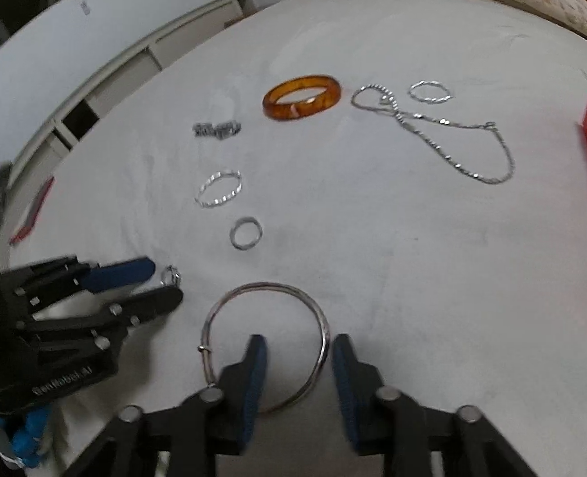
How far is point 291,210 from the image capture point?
166 mm

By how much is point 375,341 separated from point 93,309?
0.691 feet

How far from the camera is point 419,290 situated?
0.383 feet

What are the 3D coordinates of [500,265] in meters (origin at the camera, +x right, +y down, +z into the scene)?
(0.104, 0.010, 0.109)

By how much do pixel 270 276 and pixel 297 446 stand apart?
0.284ft

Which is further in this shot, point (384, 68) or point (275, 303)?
point (384, 68)

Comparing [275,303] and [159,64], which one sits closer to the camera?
[275,303]

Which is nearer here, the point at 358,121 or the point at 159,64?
the point at 358,121

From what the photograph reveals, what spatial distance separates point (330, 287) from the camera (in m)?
0.131

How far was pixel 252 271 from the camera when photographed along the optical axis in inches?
5.90

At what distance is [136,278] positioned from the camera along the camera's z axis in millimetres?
166

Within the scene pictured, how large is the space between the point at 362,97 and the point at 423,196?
0.126m

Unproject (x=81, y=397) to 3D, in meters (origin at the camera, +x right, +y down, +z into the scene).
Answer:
(-0.162, 0.112, 0.135)

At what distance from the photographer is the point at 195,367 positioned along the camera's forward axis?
5.00 inches

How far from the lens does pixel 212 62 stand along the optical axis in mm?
452

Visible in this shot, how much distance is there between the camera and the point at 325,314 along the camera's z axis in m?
0.124

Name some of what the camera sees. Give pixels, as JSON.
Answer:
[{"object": "large silver bangle", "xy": [324, 322]}]

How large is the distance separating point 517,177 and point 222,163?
220mm
